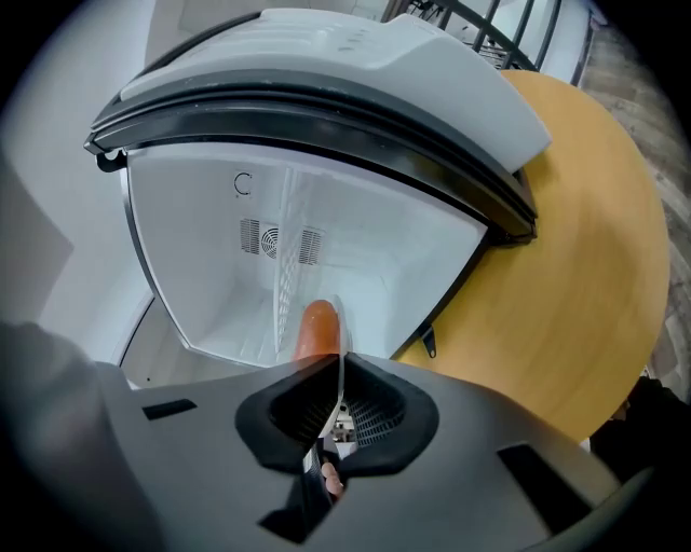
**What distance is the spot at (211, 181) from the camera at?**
8.9 in

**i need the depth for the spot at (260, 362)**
11.9 in

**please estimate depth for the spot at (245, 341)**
12.8 in

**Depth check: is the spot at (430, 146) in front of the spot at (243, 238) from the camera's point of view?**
yes

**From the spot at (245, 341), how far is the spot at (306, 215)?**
12.6 in

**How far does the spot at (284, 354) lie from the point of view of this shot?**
13.2 in

